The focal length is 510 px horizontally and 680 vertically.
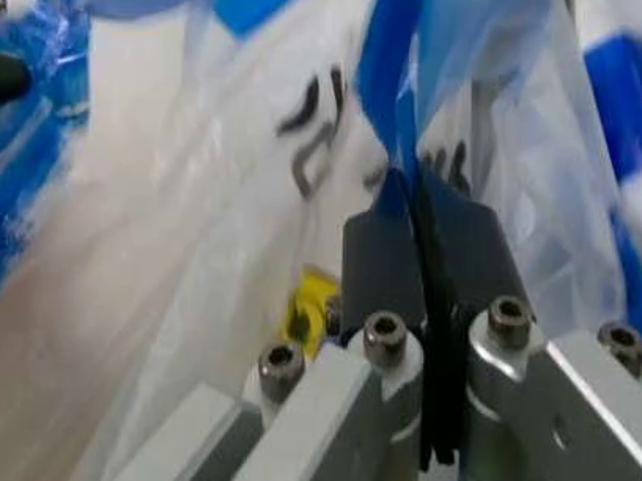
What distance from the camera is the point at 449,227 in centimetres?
11.3

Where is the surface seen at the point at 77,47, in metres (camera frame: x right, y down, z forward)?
(-0.089, -0.054, 0.191)

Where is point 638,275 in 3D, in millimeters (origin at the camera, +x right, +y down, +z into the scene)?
(151, 13, 234)

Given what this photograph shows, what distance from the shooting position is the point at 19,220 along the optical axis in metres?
0.18

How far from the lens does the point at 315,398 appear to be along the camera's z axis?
0.240 feet

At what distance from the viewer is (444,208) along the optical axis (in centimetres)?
11.7

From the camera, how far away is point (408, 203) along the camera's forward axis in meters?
0.12

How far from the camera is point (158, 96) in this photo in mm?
580

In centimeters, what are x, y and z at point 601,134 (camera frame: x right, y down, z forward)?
(13.9, -3.9, 24.1)

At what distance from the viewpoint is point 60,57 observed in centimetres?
18.8

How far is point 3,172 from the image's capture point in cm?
17.8

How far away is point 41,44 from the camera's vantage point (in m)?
0.19
